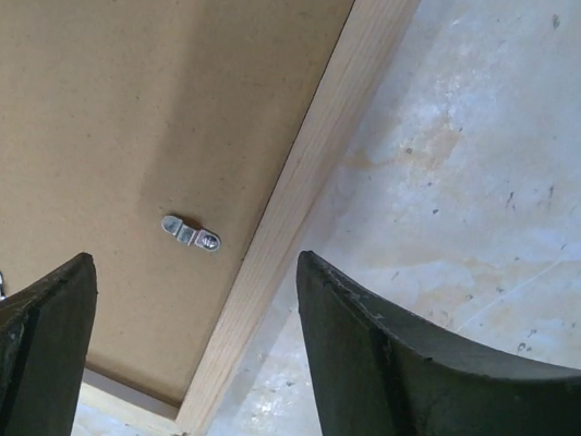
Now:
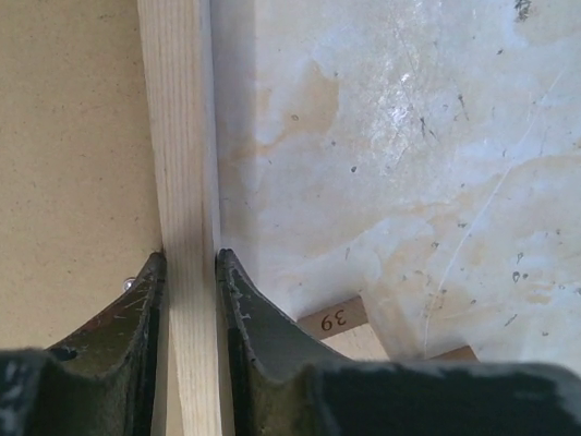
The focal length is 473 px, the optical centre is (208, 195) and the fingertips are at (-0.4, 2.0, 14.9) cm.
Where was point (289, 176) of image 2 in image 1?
[380, 196]
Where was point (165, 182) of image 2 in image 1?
[292, 171]
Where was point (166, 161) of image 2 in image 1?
[302, 155]
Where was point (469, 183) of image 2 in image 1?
[523, 259]
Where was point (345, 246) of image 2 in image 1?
[396, 270]
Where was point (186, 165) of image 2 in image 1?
[318, 165]
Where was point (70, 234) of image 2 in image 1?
[177, 178]
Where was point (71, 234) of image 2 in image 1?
[178, 178]
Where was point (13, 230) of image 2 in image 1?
[129, 155]
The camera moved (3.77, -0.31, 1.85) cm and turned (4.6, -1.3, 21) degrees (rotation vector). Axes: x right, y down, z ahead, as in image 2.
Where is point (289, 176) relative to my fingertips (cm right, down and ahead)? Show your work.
Same point in image 1: (380, 196)
Lens distortion: small
Corrected for the turn = (380, 196) rotated by (-4.6, 1.3, -21) degrees = (387, 169)
Disparity in x = 387 − 289 = 98 px
Pixels from centre = 387 − 208 = 179 px
Depth = (focal length × move right − pixels from centre × move ahead) ÷ disparity = (473 × 3.77 − 179 × 1.85) ÷ 98 = (1783.21 − 331.15) ÷ 98 = 1452.06 ÷ 98 = 14.8 cm
Right of the camera = (x − centre x) × depth ÷ focal length = (289 − 208) × 14.8 ÷ 473 = 2.5 cm
Down from the camera = (y − centre y) × depth ÷ focal length = (176 − 195) × 14.8 ÷ 473 = -0.6 cm
From the fingertips = (right, down, depth) − fingertips = (2.5, -0.6, 14.8) − (-0.4, 2.0, 14.9) = (2.9, -2.6, -0.1) cm
Between the fingers? no
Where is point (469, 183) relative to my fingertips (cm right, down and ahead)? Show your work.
Same point in image 1: (523, 259)
Lens distortion: small
Corrected for the turn = (523, 259) rotated by (-4.6, 1.3, -21) degrees = (549, 176)
Disparity in x = 549 − 469 = 80 px
Pixels from centre = 549 − 208 = 341 px
Depth = (focal length × move right − pixels from centre × move ahead) ÷ disparity = (473 × 3.77 − 341 × 1.85) ÷ 80 = (1783.21 − 630.85) ÷ 80 = 1152.36 ÷ 80 = 14.4 cm
Right of the camera = (x − centre x) × depth ÷ focal length = (469 − 208) × 14.4 ÷ 473 = 7.9 cm
Down from the camera = (y − centre y) × depth ÷ focal length = (183 − 195) × 14.4 ÷ 473 = -0.4 cm
From the fingertips = (right, down, depth) − fingertips = (7.9, -0.4, 14.4) − (-0.4, 2.0, 14.9) = (8.3, -2.4, -0.5) cm
Between the fingers? no
